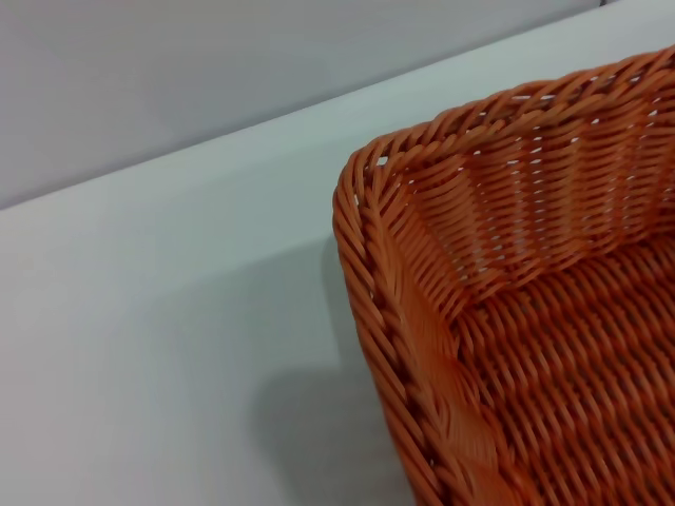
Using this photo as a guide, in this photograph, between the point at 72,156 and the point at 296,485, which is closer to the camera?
the point at 296,485

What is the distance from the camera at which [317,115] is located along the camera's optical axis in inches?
17.06

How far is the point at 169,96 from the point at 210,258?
0.100 meters

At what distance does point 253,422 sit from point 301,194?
0.477 feet

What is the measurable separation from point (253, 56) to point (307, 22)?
0.120ft

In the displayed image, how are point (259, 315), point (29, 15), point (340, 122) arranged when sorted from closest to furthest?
point (29, 15) → point (259, 315) → point (340, 122)

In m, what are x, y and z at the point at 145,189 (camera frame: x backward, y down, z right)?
(-0.424, -0.044, -0.122)

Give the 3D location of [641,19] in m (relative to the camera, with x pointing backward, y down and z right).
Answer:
(-0.426, -0.156, 0.205)

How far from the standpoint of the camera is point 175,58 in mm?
359

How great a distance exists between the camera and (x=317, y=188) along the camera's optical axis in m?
0.405

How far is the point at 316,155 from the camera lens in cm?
41.8

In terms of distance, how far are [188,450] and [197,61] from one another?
0.213m

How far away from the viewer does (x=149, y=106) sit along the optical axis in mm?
392

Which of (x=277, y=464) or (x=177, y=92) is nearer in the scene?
(x=277, y=464)

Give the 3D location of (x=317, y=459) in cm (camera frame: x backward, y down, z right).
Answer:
(-32.2, 10.2, -0.6)

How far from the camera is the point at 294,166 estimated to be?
416 millimetres

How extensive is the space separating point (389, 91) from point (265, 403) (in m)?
0.224

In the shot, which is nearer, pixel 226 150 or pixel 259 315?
pixel 259 315

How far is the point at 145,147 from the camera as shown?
0.422 m

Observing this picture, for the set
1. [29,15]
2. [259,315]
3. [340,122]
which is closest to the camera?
[29,15]

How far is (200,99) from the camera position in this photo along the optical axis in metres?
0.394

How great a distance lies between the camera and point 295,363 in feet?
1.147

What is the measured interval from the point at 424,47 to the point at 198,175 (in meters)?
0.171
